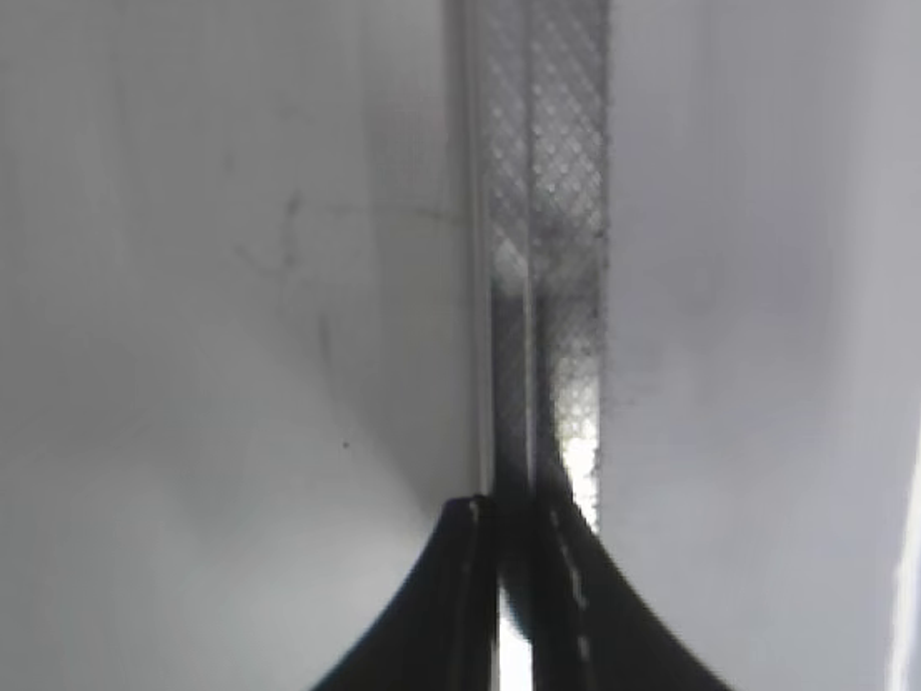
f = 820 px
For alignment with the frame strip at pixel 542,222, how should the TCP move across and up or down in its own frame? 0.6 cm to the right, then 4.9 cm up
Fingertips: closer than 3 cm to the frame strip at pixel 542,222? no
